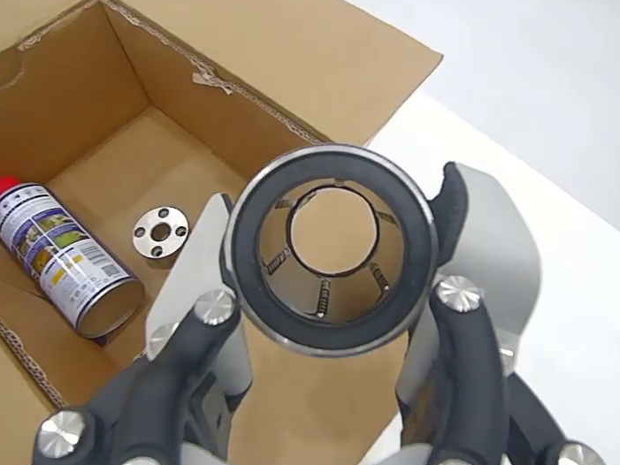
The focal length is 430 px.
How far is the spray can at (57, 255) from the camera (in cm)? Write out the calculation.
Physical span ≈ 5.9 cm
Endpoints: (33, 280), (84, 229)
Span in the image = √((84 - 33)² + (280 - 229)²) = 72 px
Depth = focal length × physical span / span in the image = 430 × 5.9 / 72 = 35.2 cm
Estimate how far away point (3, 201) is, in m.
0.386
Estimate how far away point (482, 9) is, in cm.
158.0
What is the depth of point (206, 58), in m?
0.342
